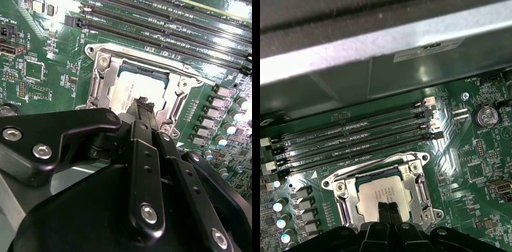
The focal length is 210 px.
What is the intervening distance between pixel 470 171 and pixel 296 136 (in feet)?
0.544

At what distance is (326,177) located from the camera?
186 millimetres

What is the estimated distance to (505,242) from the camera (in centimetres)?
20.4

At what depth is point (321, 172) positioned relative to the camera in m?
0.187

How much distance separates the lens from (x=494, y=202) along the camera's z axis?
204 mm

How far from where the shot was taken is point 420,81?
0.166 meters

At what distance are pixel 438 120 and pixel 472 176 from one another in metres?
0.068

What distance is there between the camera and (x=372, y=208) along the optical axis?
184 mm

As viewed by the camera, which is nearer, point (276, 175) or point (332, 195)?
point (276, 175)

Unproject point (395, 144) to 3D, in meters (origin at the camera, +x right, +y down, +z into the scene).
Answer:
(0.009, 0.017, 0.192)

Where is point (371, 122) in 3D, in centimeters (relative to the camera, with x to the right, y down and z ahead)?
(-1.4, -0.4, 19.0)

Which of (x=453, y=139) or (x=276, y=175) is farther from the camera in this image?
(x=453, y=139)

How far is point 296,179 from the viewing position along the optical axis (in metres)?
0.184

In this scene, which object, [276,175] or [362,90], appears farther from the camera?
[276,175]

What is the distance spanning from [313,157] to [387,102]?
85mm

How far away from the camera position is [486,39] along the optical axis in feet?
0.314

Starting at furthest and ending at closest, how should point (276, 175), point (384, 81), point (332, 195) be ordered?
point (332, 195)
point (276, 175)
point (384, 81)

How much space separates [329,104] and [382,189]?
0.088 metres

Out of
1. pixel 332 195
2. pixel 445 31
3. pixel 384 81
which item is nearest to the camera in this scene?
pixel 445 31

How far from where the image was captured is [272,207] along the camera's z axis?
18.2 centimetres

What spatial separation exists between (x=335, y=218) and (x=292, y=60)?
177mm

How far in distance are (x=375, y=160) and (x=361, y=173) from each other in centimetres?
1.7

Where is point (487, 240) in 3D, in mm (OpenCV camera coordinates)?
(98, 111, 202)
